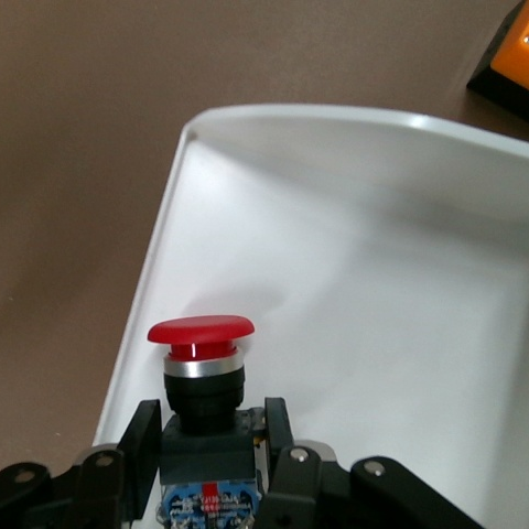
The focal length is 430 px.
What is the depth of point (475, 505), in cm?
17.8
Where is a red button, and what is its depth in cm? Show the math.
Location: (198, 336)
Edges: (150, 340), (245, 335)
Span in the image = √((245 - 150)² + (340 - 335)²) = 95 px
True span ≈ 3.3 cm
Depth = focal length · true span / span in the image = 430 · 3.3 / 95 = 14.9 cm
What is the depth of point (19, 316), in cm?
32.7
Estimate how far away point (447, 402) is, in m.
0.18
